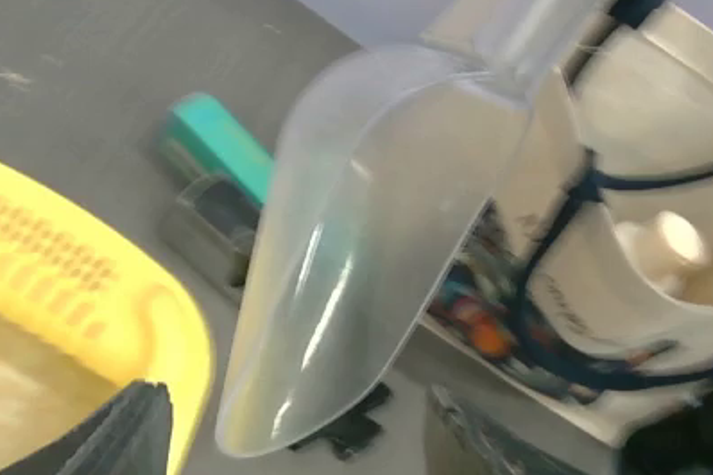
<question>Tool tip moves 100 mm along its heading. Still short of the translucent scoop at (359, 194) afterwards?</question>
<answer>nope</answer>
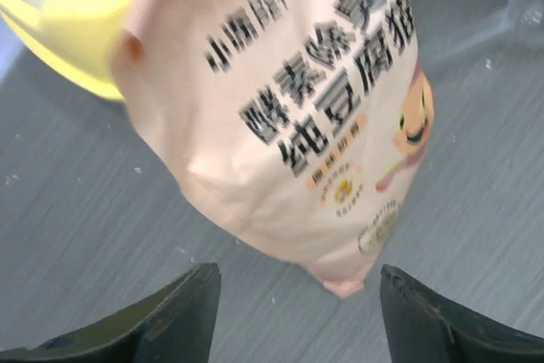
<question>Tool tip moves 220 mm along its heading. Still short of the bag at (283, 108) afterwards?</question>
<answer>nope</answer>
